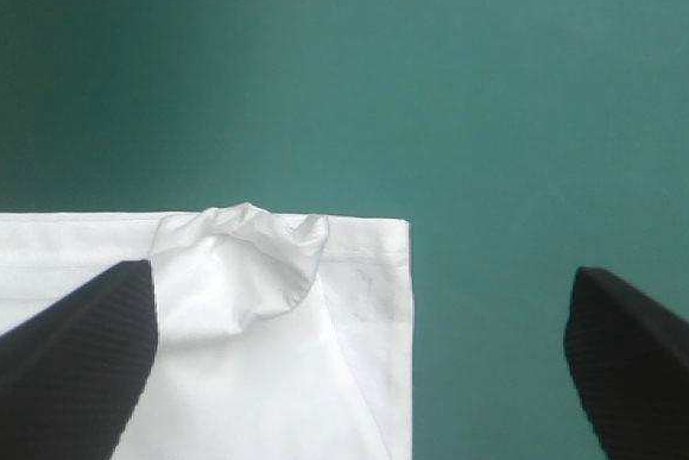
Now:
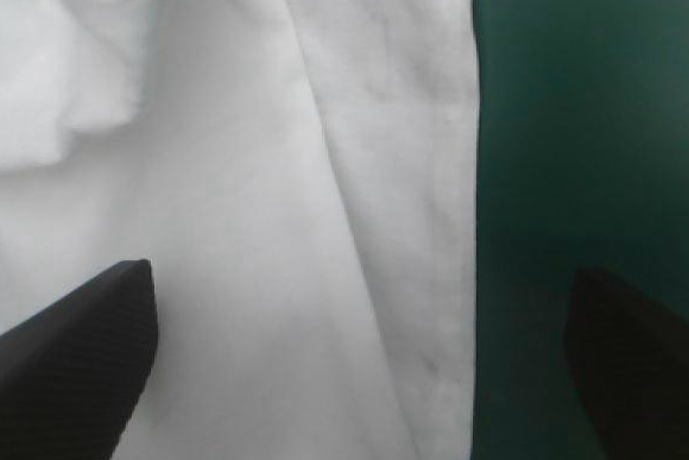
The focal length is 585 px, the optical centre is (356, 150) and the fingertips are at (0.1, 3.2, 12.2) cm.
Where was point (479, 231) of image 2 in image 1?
[413, 392]
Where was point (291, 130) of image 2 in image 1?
[320, 333]
